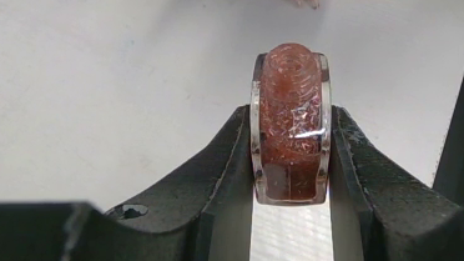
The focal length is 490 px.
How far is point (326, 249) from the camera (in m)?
0.386
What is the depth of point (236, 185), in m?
0.093
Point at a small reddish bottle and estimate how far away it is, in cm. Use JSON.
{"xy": [291, 110], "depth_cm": 12.7}
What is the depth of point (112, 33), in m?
0.463
